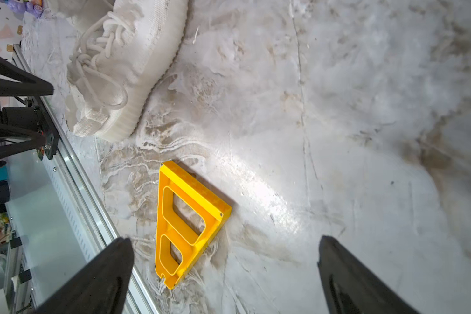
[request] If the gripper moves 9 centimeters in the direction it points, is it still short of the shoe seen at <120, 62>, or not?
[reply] yes
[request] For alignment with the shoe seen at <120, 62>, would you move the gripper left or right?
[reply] left
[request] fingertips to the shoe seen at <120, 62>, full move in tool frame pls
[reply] left 11.7 centimeters, then up 4.1 centimeters, then forward 17.5 centimeters
